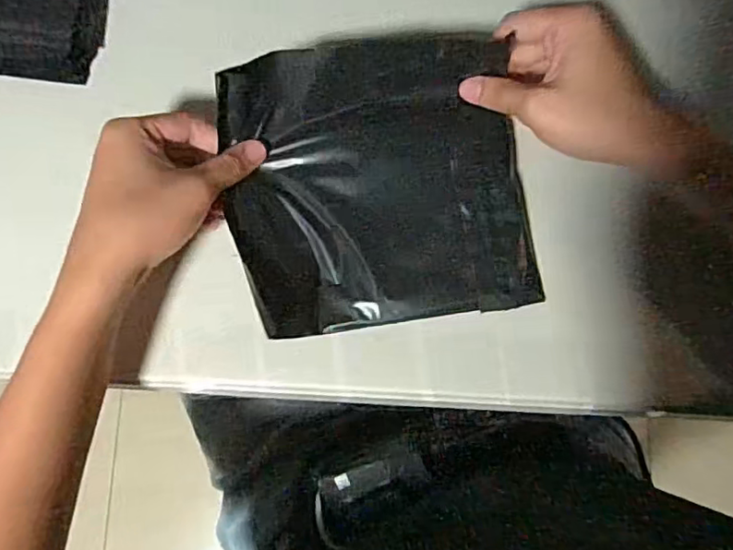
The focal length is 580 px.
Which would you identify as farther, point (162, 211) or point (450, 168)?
point (450, 168)

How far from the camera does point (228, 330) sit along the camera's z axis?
389 mm

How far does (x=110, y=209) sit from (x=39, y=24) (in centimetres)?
20.2

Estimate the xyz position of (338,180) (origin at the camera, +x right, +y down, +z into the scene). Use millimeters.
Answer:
(-19, -65, 396)

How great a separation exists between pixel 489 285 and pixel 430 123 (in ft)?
0.38

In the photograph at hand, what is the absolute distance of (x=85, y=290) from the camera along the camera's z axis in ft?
1.06

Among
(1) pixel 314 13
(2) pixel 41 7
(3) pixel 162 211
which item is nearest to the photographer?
(3) pixel 162 211

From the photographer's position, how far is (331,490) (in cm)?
42.9

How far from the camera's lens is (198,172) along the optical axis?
36.2 cm

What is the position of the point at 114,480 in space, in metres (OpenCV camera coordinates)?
(-0.479, 0.390, 1.096)

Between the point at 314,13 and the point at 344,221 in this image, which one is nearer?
the point at 344,221

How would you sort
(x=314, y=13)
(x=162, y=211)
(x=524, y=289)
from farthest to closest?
1. (x=314, y=13)
2. (x=524, y=289)
3. (x=162, y=211)

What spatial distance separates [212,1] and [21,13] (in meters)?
0.15

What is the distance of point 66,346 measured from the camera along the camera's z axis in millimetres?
320

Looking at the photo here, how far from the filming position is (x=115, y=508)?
1092 millimetres

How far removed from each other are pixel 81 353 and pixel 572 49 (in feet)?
1.10

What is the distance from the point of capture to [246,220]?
385 mm

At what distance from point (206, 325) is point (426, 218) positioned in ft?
0.54

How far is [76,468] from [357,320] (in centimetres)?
19.4

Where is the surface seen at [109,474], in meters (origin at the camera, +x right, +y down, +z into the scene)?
(-0.487, 0.378, 1.093)

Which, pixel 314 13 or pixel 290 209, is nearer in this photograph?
pixel 290 209

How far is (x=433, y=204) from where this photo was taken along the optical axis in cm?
39.1

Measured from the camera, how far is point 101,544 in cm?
107.2
